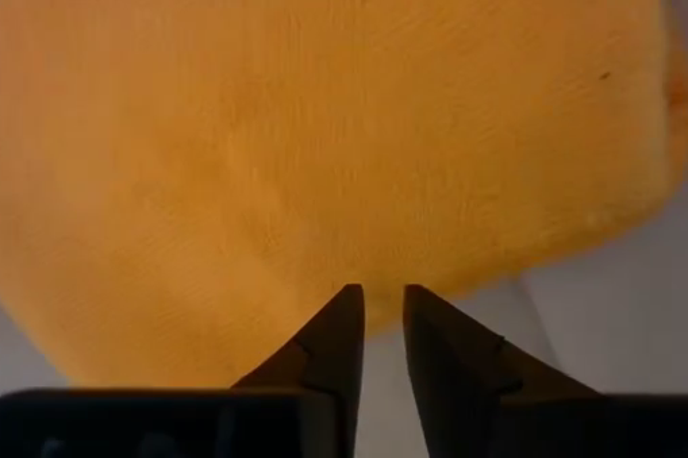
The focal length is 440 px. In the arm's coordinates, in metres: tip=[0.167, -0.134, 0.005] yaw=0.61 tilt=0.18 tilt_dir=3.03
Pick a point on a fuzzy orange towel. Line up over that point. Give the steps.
Fuzzy orange towel: at (207, 150)
Spot straight below the gripper: (392, 297)
Gap right in the picture ≈ -0.047 m
Gap up in the picture ≈ 0.039 m
Picture right, in the arm's axes = (cos(yaw), sin(yaw)) = (cos(0.61), sin(0.61)) = (0.820, 0.573)
Picture up, in the arm's axes = (-sin(yaw), cos(yaw)) = (-0.573, 0.820)
Move = gap right × picture right + gap up × picture up = -0.047 × (0.820, 0.573) + 0.039 × (-0.573, 0.820) = (-0.061, 0.005) m
New position = tip + move = (0.167, -0.134) + (-0.061, 0.005) = (0.106, -0.129) m
Length of the move = √((-0.061)² + 0.005²) = 0.061 m
Lined up to begin with (within 0.02 m)? 0.061 ≥ 0.02, so no
